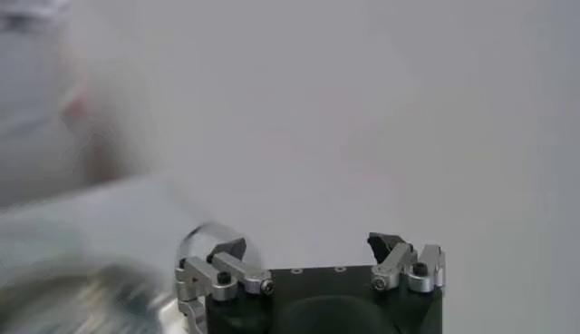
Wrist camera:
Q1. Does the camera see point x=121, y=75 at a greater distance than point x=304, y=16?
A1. yep

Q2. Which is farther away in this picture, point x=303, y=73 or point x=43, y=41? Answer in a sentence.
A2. My answer is point x=43, y=41.

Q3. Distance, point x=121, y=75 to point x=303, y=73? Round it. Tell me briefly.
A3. Just about 41 centimeters.

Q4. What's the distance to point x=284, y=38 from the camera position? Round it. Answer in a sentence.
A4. It's 35 centimeters away.

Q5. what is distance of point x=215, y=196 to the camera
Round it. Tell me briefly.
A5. Roughly 52 centimeters.

